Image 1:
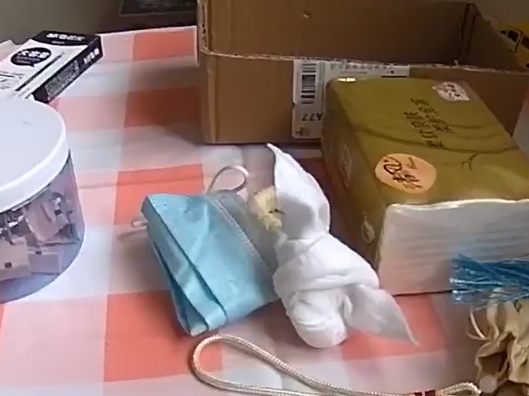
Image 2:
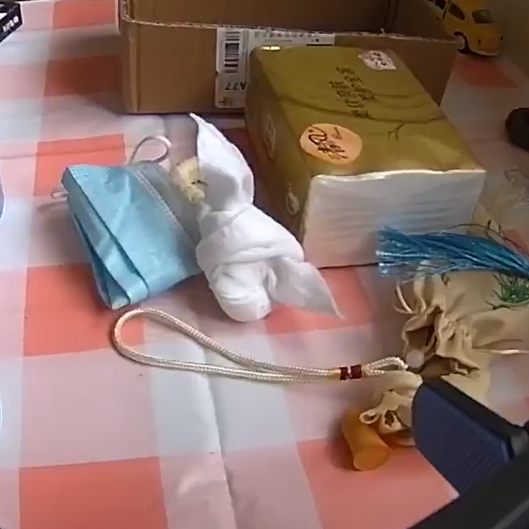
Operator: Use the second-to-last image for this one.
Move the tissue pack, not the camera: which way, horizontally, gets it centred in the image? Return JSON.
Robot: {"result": "left"}
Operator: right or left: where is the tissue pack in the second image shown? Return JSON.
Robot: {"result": "right"}
